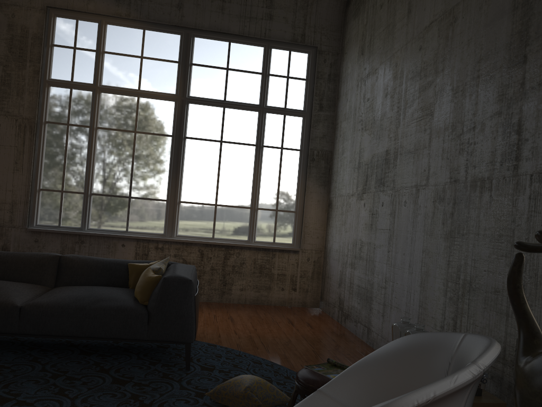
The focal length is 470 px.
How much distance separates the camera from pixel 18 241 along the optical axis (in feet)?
23.2

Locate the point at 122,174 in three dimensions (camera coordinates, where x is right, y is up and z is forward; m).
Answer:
(-2.35, 0.70, 7.39)

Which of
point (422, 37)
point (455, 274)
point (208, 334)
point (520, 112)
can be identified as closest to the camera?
point (520, 112)

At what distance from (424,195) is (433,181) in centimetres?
21

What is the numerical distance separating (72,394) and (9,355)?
3.73 ft

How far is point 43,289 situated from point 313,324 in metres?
3.51

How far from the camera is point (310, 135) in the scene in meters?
7.82

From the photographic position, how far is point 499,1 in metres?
3.67

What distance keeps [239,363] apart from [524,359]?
9.16 feet

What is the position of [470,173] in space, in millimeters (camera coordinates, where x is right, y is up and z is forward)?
(1640, 371, 3861)

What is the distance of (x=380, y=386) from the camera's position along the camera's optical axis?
2.10m

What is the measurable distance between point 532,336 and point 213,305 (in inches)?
216

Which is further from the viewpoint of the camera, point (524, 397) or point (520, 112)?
point (520, 112)

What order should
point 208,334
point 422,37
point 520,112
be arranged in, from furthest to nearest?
point 208,334 → point 422,37 → point 520,112

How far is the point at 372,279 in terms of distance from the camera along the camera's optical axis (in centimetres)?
570

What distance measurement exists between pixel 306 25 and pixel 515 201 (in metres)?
5.57

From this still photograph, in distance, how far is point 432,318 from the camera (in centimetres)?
426

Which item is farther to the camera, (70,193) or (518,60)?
(70,193)

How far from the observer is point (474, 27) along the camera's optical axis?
13.1 ft

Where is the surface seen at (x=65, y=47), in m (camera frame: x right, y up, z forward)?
(-3.16, 2.63, 7.23)

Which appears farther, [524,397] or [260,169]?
[260,169]

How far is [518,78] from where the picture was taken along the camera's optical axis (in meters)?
3.36

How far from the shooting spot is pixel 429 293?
4347mm
